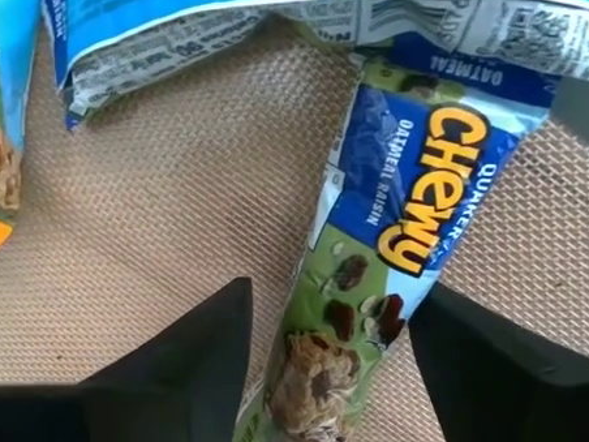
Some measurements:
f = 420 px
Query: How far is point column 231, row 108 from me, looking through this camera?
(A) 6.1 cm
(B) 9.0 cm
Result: B
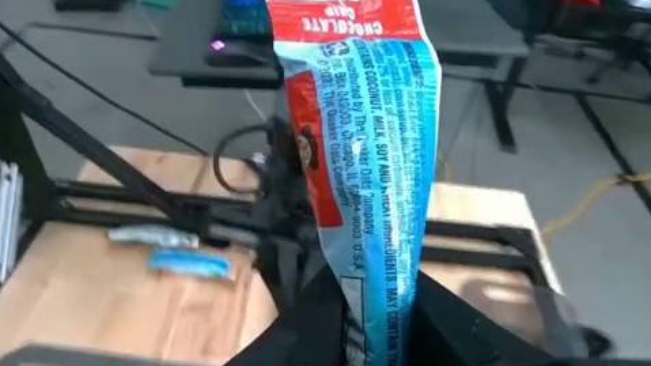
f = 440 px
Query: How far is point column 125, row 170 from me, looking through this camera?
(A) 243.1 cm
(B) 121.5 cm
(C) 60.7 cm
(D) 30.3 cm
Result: C
